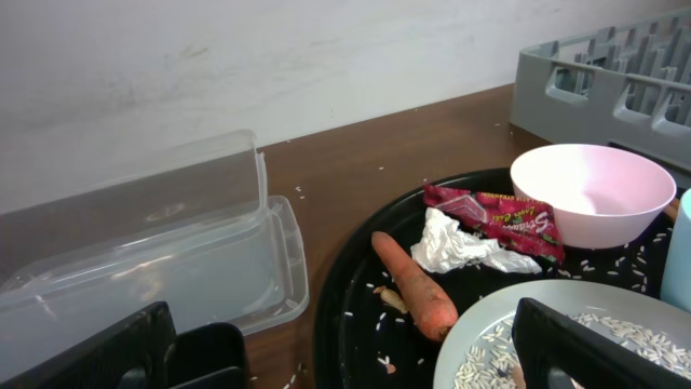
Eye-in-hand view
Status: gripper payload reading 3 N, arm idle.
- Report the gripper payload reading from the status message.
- 3 N
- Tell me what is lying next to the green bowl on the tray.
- The bowl is pink, not green; a red wrapper is beside it.
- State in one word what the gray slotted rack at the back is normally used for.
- Drying
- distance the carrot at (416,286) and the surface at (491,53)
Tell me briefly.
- Going straight from the carrot at (416,286) to the surface at (491,53) covers 538 millimeters.
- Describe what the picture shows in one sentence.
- A robot gripper reaches over a brown table holding a clear plastic container, a gray rack, and a round black tray with a carrot, a red wrapper, crumpled white tissue, a pink bowl and a plate of scattered white grains.
